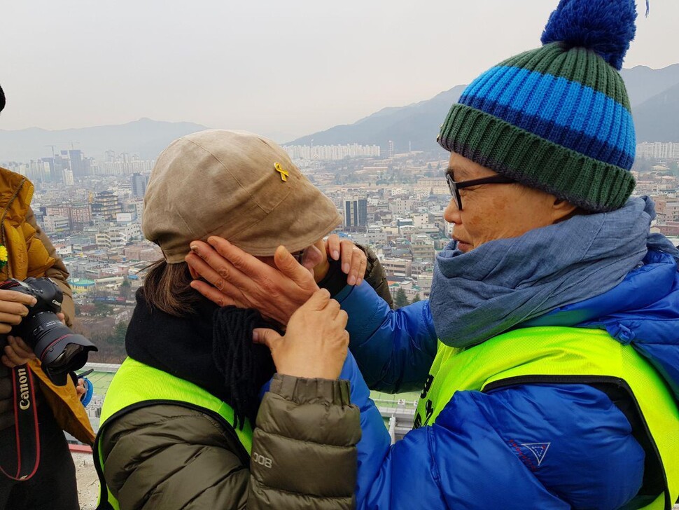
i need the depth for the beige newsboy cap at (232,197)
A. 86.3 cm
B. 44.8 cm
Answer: A.
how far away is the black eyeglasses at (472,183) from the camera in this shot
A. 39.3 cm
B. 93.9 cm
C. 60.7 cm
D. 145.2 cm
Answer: B.
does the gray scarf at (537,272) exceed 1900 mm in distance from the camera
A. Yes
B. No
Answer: B.
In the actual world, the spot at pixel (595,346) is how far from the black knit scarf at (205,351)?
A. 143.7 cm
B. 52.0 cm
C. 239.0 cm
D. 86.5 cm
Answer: B.
